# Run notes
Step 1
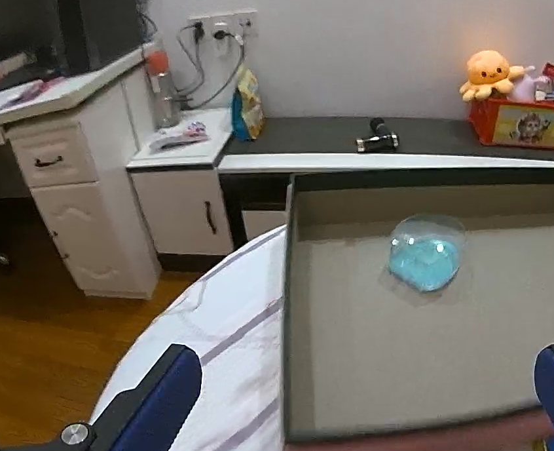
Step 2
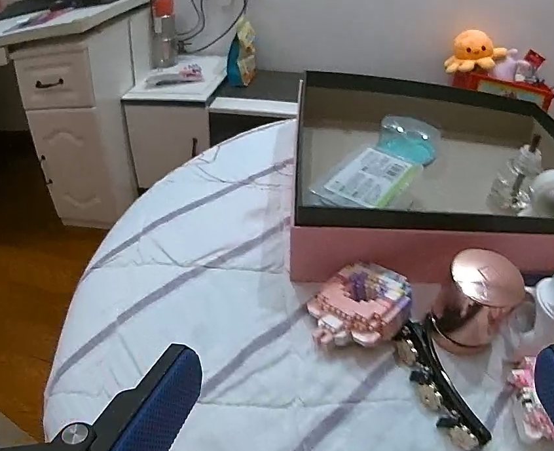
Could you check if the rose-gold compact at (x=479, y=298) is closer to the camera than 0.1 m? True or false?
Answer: False
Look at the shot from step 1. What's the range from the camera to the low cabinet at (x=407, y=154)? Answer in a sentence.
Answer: The depth is 1.11 m.
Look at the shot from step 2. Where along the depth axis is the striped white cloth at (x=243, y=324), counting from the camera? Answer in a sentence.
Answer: I'd estimate 0.23 m.
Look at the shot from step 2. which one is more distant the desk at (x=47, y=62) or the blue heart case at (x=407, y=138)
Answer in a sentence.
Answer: The desk is further.
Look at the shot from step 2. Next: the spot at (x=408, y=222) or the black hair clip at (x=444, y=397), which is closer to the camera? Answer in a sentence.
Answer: The black hair clip at (x=444, y=397) is closer to the camera.
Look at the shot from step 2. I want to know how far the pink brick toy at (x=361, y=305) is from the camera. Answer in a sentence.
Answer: It's roughly 0.22 m from the lens.
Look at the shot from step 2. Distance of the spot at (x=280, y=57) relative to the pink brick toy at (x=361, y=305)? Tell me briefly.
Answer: Around 1.37 m.
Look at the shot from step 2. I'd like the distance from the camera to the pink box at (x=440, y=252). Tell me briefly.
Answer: 0.24 m.
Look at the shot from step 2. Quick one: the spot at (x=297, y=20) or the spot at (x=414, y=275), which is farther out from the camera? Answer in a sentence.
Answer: The spot at (x=297, y=20) is the farther one.
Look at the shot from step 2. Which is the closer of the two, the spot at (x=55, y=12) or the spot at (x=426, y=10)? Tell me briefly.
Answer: The spot at (x=55, y=12), it seems.
